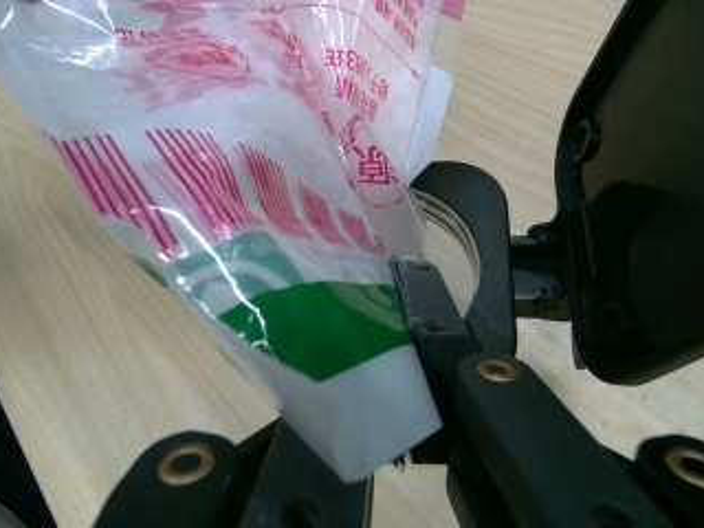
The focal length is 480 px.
Depth estimate for pixel (14, 405), please. Answer in millimeters. -> 218
Pixel (476, 192) is how far from the camera in millimeters? -> 134
What depth does the camera see pixel (42, 315) at in millimeters? -> 241
